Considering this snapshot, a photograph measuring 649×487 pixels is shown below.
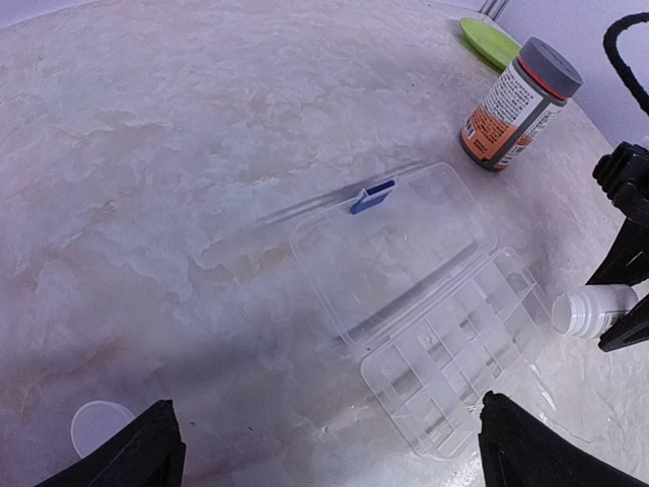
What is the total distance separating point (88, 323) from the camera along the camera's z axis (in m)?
0.135

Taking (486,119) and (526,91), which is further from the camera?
(486,119)

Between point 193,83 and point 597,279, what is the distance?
0.309 meters

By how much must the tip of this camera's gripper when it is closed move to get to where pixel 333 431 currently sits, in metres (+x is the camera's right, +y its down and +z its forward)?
(0.002, 0.034, 0.052)

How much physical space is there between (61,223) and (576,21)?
0.807 m

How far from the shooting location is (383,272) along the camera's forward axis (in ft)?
0.642

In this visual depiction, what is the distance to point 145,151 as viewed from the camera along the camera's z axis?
187 millimetres

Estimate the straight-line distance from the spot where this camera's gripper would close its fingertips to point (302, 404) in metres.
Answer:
0.060

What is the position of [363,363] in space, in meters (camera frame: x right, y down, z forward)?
(0.018, 0.058, 0.167)

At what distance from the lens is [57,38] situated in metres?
0.213

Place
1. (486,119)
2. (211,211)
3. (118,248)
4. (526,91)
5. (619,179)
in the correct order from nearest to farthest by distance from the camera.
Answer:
(619,179)
(118,248)
(211,211)
(526,91)
(486,119)

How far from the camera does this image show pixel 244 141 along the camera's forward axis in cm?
21.2

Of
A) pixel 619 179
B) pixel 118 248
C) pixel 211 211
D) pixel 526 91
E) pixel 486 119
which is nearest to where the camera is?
pixel 619 179

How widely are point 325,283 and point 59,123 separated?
0.646 feet

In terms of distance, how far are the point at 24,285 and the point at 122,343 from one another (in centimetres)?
6.2

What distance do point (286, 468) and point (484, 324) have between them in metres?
0.139

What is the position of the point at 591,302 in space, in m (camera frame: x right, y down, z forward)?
(0.157, 0.035, 0.170)

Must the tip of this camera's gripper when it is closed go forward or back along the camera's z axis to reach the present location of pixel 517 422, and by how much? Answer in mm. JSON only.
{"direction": "back", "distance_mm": 22}

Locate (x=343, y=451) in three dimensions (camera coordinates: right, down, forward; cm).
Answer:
(0.8, 9.4, 14.3)

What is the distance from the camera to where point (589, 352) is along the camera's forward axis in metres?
0.217

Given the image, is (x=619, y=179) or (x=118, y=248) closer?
(x=619, y=179)

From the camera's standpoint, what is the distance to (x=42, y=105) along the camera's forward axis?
0.588 feet

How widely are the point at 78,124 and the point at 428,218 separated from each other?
0.235 metres

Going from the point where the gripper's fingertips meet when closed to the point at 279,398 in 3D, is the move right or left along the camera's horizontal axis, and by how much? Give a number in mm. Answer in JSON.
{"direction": "left", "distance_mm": 22}

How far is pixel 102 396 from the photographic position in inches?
4.86

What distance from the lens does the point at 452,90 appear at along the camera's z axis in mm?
325
